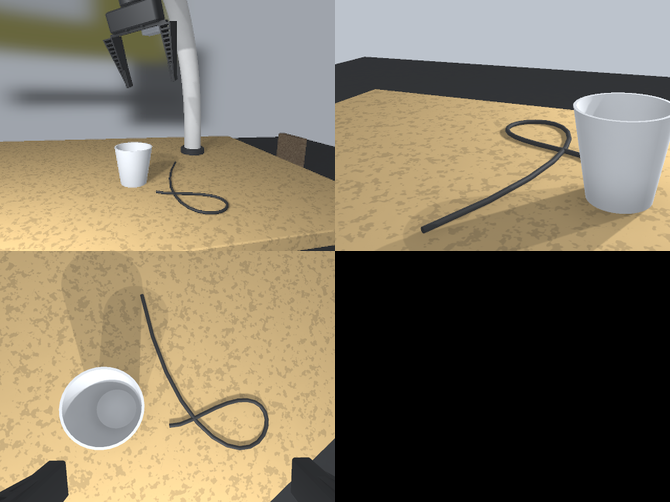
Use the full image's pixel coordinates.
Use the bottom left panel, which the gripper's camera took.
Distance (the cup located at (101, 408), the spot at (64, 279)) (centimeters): 22.0
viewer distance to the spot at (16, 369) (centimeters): 34.0
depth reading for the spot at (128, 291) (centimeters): 36.9
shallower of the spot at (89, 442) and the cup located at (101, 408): spot at (89, 442)
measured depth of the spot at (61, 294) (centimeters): 36.2
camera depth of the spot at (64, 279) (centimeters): 36.7
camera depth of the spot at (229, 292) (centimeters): 37.9
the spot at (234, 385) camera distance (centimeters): 35.2
